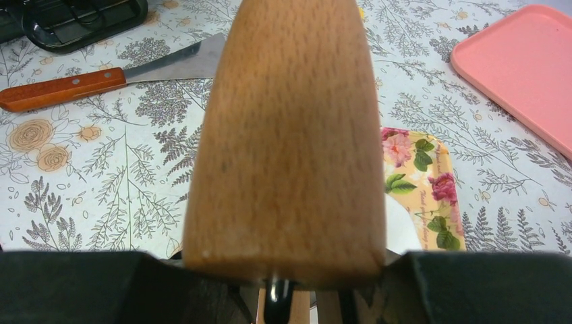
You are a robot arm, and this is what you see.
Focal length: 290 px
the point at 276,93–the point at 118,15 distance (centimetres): 40
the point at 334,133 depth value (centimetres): 6
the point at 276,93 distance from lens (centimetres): 6
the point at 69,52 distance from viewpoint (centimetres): 35
